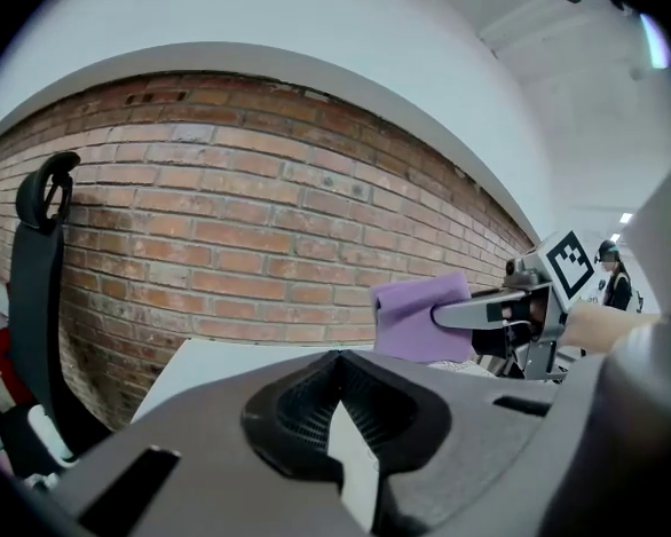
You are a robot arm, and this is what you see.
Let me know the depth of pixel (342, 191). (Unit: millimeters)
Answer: 434mm
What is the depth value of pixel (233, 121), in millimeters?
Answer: 310mm
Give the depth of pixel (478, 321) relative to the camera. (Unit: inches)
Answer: 5.7in
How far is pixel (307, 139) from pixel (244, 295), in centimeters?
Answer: 42.7cm
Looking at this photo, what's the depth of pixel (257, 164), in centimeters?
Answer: 35.3cm
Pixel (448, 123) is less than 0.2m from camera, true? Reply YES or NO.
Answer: NO
